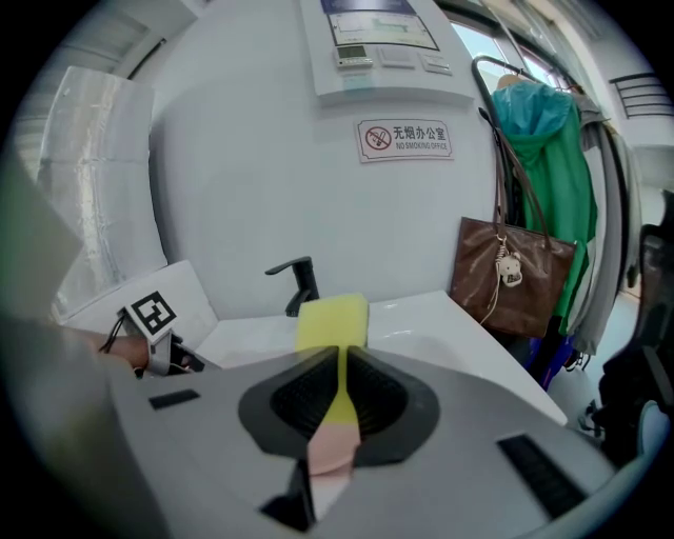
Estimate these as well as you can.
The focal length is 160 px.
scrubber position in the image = (x=331, y=322)
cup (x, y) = Not in the image.
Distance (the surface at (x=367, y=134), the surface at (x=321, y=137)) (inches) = 4.4
